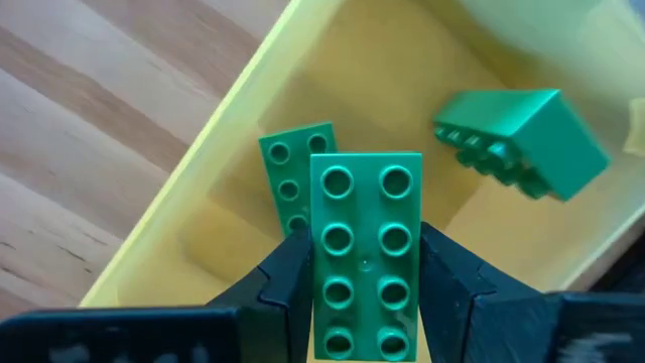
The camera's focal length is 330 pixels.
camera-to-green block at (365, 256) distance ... 9 centimeters
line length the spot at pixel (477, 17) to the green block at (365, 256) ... 11 centimeters
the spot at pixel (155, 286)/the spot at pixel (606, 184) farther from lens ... the spot at pixel (155, 286)
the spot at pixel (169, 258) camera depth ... 17 centimeters
